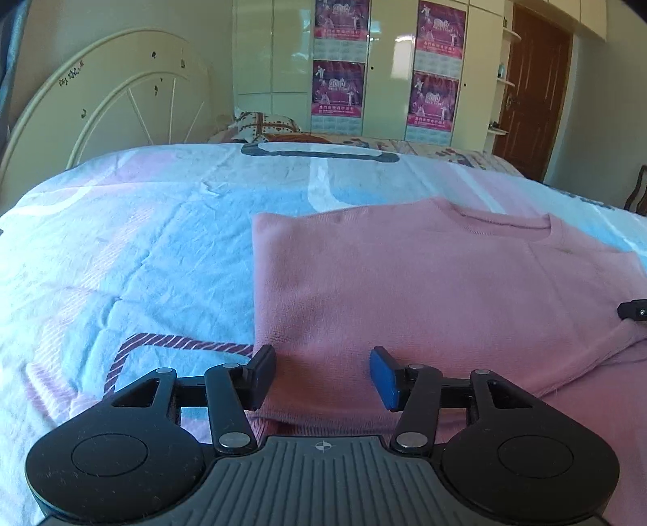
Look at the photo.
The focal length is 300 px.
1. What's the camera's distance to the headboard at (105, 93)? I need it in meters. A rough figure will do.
0.60 m.
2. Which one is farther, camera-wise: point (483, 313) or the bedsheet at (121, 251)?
The bedsheet at (121, 251).
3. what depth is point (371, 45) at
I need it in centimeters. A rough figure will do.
163 cm.
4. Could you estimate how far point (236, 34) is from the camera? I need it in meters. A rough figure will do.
1.52 m.
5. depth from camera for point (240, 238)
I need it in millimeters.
231 mm.
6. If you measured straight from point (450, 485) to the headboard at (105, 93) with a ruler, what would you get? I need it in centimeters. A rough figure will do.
106 cm.
